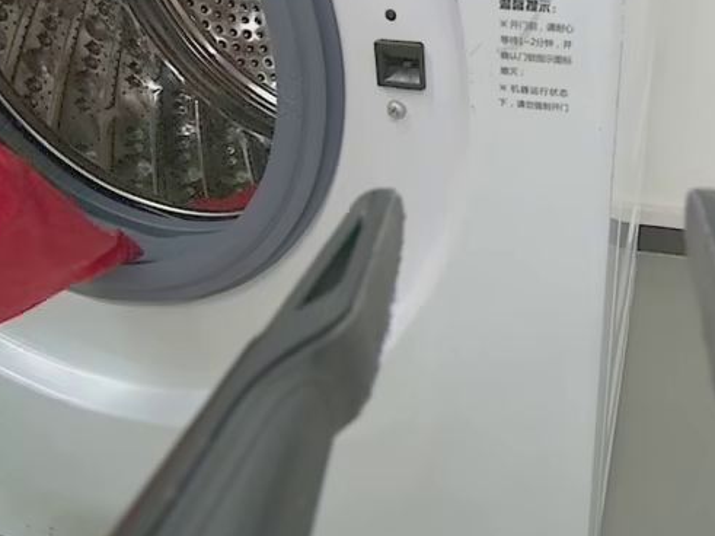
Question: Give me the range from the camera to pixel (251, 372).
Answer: Looks like 8.6 cm.

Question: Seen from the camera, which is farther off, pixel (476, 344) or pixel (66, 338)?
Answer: It would be pixel (66, 338).

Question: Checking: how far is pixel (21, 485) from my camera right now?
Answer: About 64.7 cm.

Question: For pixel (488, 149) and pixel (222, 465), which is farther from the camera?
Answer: I'd go with pixel (488, 149).

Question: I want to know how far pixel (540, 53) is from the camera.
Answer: 26.7 cm.

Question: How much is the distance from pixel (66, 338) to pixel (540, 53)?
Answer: 39.7 cm or so.

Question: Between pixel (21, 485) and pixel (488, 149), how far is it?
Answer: Looks like 51.1 cm.

